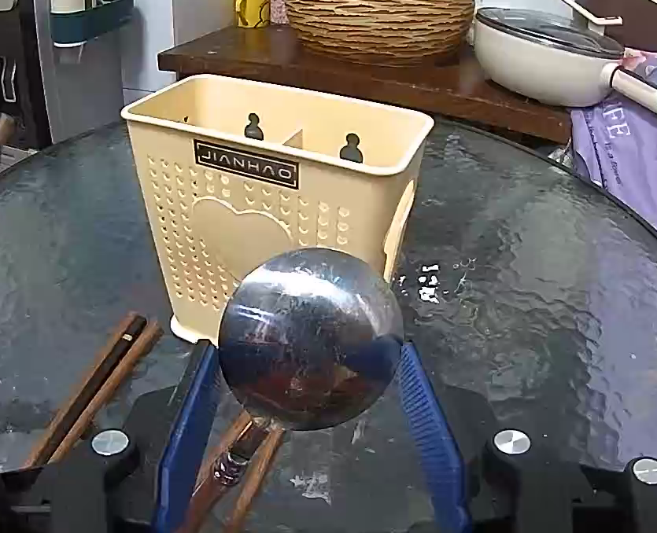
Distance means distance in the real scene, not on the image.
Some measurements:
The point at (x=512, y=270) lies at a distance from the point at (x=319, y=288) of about 31 centimetres.
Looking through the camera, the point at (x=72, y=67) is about 84 centimetres away.
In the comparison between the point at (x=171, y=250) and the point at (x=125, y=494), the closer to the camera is the point at (x=125, y=494).
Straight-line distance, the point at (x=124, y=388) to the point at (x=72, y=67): 85 centimetres.
